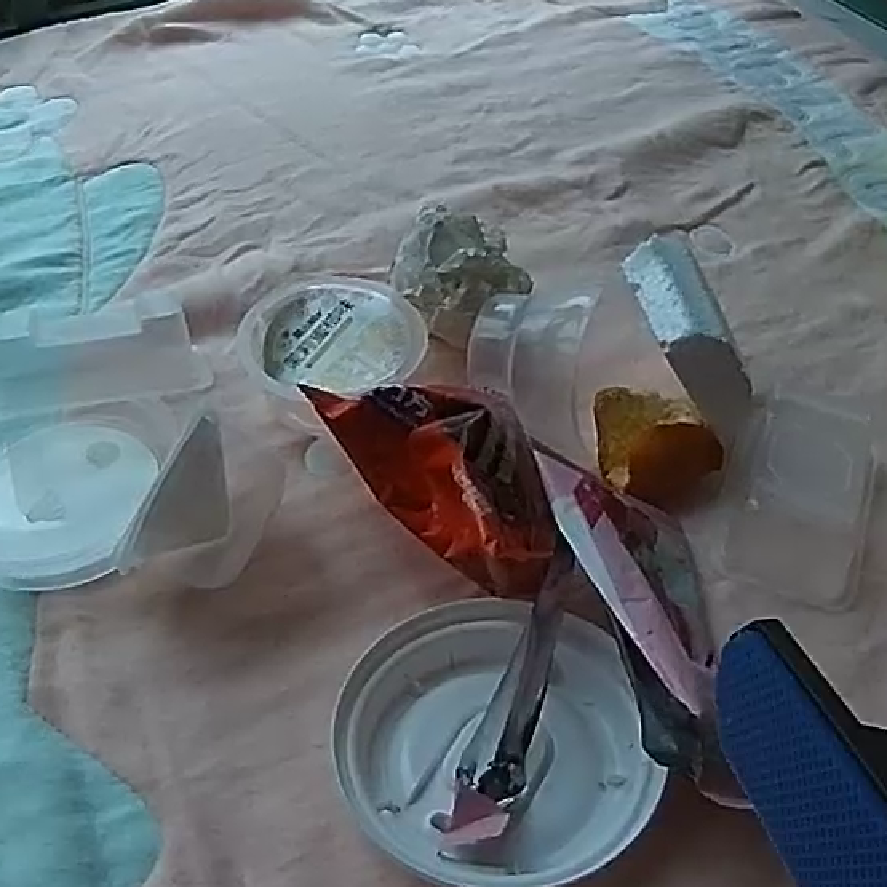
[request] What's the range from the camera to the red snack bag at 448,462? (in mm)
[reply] 301 mm
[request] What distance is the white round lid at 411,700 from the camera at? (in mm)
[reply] 281 mm
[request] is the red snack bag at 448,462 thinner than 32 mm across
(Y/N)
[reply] N
